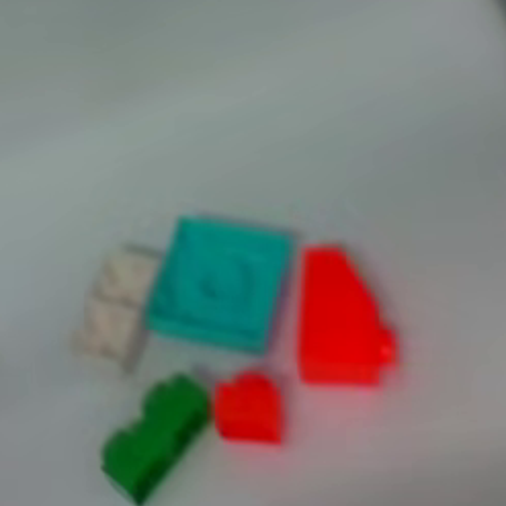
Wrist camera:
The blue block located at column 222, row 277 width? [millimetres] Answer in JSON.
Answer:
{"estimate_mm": 31}
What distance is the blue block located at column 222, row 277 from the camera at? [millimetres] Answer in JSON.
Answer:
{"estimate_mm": 326}
